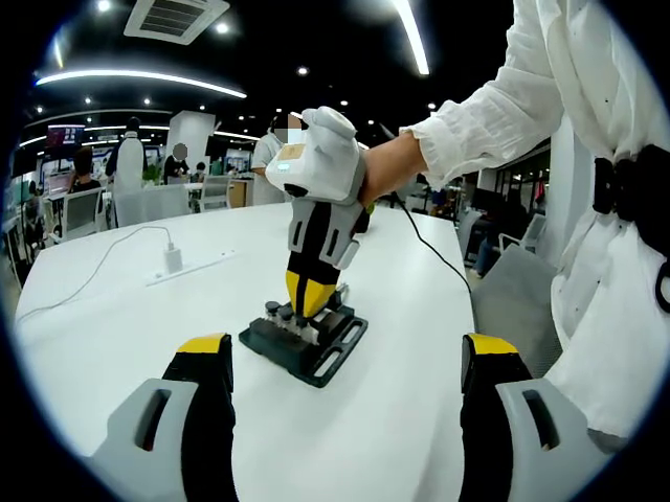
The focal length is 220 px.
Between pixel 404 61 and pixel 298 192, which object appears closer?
pixel 298 192

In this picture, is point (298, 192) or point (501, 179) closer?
point (298, 192)

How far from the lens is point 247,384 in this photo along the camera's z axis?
192mm

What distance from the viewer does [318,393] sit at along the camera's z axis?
20.0cm

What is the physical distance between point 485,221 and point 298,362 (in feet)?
9.92

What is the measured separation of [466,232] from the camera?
9.034 feet

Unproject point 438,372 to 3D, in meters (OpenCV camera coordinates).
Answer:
(0.127, 0.171, 0.239)

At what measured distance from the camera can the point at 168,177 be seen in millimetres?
2979

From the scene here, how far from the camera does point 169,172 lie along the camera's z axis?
2983mm

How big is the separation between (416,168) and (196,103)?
622.5 cm

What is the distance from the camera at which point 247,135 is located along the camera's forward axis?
17.525 ft

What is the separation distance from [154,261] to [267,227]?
49.4cm

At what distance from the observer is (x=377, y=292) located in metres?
0.45

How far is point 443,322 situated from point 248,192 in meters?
5.23

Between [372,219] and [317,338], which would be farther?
[372,219]

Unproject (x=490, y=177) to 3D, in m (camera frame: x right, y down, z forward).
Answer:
(3.954, -1.800, 4.783)

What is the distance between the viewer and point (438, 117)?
0.21 meters

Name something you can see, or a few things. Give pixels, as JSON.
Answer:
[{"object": "thin white cord", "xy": [92, 276]}]
